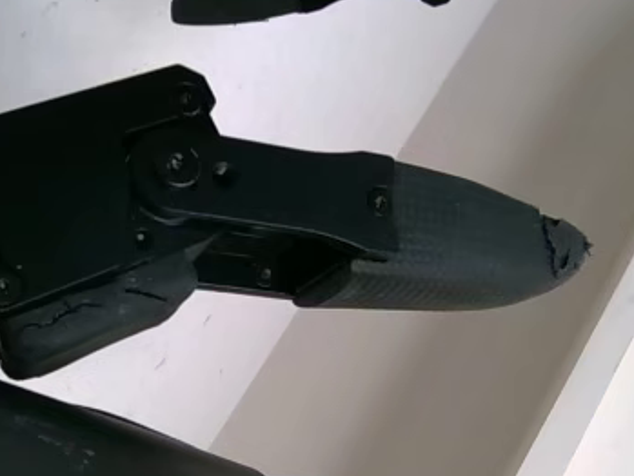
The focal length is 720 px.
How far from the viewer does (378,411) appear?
2.694ft

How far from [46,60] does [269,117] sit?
0.707ft

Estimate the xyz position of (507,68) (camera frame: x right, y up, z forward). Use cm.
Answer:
(26.1, 23.4, 105.0)

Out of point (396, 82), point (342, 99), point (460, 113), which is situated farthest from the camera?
point (460, 113)

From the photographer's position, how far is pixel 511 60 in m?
1.05

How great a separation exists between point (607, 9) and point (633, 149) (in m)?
0.21

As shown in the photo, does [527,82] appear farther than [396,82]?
Yes

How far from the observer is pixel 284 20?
0.42m

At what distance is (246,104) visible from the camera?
426mm

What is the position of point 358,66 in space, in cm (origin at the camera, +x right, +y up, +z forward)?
(3.0, 13.1, 56.9)

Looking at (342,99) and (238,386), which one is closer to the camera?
(342,99)

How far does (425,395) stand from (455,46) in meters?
0.39

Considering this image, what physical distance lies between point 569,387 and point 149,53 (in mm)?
630

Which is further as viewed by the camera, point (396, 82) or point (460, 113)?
point (460, 113)

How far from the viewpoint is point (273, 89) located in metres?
0.45

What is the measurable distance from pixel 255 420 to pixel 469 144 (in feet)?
1.65

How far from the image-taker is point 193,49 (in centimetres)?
34.9

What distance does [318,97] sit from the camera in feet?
1.72

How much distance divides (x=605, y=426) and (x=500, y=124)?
0.45 m

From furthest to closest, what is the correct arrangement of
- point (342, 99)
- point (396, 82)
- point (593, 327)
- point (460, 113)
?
point (460, 113) > point (593, 327) > point (396, 82) > point (342, 99)

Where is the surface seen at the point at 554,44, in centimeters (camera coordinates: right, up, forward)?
(33.3, 27.2, 108.3)

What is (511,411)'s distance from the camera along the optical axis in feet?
2.81

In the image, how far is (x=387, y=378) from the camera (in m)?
0.83
